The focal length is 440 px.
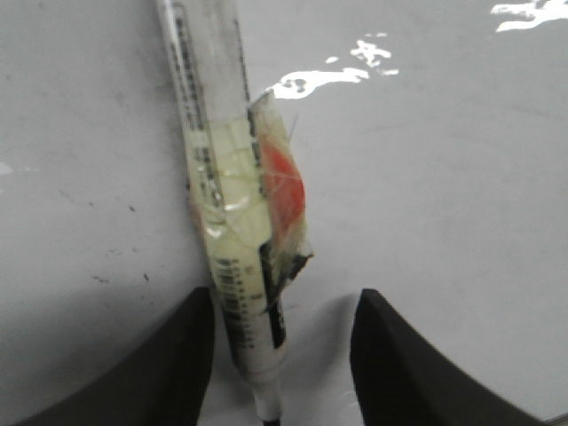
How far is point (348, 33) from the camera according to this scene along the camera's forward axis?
0.375 ft

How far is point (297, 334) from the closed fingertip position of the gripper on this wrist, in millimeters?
24

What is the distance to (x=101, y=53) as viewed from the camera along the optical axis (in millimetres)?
106

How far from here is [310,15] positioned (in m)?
0.111

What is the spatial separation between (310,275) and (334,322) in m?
0.019

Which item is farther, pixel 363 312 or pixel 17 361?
pixel 17 361

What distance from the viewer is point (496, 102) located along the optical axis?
0.127 metres

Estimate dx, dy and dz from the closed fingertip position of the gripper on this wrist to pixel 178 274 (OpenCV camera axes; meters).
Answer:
(-0.030, -0.010, 0.009)

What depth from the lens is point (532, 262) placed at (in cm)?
14.5

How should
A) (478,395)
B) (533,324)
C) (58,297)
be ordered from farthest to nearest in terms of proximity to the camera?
(533,324), (58,297), (478,395)

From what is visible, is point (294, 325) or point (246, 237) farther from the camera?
point (294, 325)

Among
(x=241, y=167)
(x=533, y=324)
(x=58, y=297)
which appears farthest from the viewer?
(x=533, y=324)

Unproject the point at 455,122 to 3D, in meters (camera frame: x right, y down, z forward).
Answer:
(0.049, -0.021, 0.126)

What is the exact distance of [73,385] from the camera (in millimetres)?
129

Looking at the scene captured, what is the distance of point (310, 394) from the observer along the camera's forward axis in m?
0.145

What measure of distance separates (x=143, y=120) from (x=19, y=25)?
34 millimetres

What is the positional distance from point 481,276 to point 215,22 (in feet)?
0.374

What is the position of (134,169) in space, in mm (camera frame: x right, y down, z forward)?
(-39, -7, 115)

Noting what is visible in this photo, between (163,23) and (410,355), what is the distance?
78 millimetres

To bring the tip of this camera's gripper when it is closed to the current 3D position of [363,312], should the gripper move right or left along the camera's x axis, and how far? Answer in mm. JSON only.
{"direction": "right", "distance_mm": 19}

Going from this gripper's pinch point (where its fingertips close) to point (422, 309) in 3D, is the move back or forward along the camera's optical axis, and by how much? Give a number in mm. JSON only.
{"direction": "forward", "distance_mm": 27}

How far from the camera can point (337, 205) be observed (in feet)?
0.418

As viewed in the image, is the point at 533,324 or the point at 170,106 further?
the point at 533,324

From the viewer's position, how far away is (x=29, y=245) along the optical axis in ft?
0.381

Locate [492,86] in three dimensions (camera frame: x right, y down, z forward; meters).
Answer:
(0.059, -0.031, 0.125)

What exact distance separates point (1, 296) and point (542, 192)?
0.526 feet
